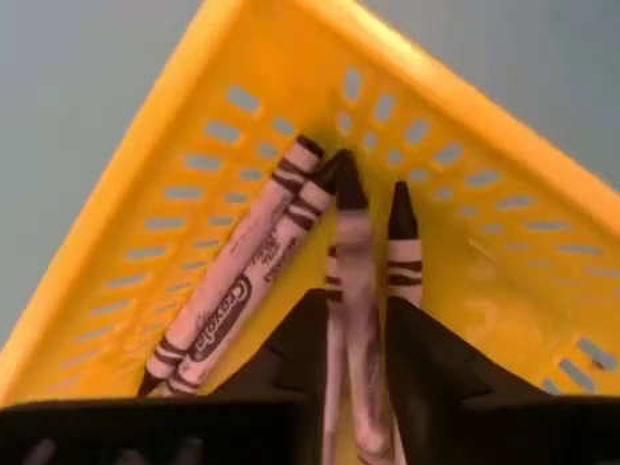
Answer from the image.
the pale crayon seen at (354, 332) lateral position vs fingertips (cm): 0.3 to the left
